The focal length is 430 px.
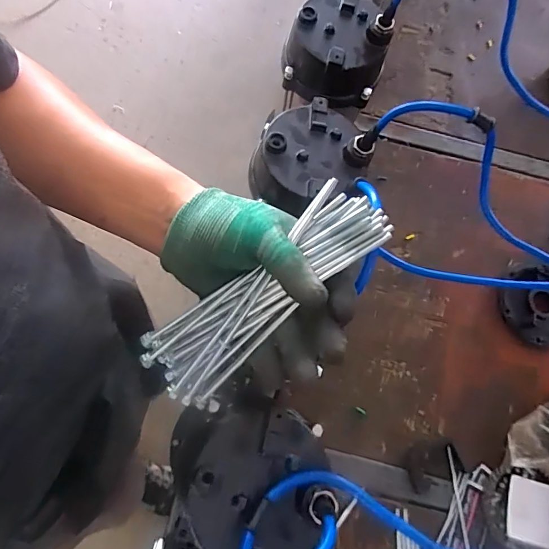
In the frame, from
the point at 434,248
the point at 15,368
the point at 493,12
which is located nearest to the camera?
the point at 15,368

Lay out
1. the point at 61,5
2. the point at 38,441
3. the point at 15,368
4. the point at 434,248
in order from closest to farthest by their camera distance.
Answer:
the point at 15,368
the point at 38,441
the point at 434,248
the point at 61,5

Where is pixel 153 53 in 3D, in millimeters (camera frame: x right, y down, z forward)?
(-478, -872, 1583)

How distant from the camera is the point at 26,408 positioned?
0.274m

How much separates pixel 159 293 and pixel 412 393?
368 millimetres

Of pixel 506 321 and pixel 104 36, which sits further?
pixel 104 36

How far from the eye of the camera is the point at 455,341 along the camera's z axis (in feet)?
2.088

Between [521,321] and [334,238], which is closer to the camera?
[334,238]

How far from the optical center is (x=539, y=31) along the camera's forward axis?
2.450 ft

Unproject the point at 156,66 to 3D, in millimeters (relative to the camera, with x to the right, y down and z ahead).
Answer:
(-466, -826, 1594)

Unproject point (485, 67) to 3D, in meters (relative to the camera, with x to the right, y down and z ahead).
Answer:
(0.380, -0.372, 0.727)

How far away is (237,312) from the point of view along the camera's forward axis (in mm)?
320

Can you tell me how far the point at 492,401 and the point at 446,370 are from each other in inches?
2.88

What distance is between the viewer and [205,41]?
1.574 m

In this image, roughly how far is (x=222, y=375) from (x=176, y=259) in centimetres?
9.2

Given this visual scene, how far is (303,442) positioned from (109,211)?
0.774 ft

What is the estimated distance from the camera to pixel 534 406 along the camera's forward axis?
618 millimetres

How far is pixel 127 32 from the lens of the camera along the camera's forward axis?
1.572 m

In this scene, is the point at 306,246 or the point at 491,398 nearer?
the point at 306,246

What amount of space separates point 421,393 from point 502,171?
381 mm

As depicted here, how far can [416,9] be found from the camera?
764 millimetres

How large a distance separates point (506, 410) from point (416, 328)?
15.9 cm

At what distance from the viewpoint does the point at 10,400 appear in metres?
0.259
